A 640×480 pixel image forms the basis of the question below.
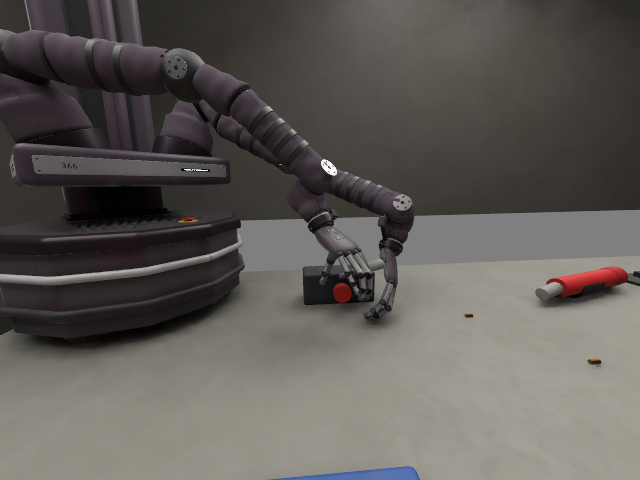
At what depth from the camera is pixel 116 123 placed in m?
0.753

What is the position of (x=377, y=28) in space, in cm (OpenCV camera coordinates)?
(55.5, -204.3, 260.0)

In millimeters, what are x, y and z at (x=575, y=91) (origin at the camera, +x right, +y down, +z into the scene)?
(2716, -1578, 2861)

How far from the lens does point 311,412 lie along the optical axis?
414 mm

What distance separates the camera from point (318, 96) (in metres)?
2.677

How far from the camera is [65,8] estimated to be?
0.724 meters

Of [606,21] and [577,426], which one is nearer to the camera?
[577,426]

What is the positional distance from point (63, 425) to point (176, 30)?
124.80 inches

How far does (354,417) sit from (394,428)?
0.058 metres

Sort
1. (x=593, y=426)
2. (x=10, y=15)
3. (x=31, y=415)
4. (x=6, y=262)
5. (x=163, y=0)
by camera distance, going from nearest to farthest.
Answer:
(x=593, y=426), (x=31, y=415), (x=6, y=262), (x=10, y=15), (x=163, y=0)

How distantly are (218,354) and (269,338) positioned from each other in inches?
4.41

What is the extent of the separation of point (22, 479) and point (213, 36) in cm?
315.3

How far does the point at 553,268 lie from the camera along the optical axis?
1081 mm

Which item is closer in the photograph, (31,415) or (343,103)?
(31,415)

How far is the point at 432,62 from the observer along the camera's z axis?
8.850 ft

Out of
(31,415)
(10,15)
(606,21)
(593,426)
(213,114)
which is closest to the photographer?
(593,426)

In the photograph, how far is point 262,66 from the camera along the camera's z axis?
2588 millimetres

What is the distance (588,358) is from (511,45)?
134.39 inches

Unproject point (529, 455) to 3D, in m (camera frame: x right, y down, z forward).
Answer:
(0.266, 0.274, 0.342)

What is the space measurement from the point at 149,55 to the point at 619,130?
14.696 ft

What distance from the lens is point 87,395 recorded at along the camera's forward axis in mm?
456

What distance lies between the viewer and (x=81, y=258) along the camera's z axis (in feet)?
1.790

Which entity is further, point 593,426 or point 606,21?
point 606,21
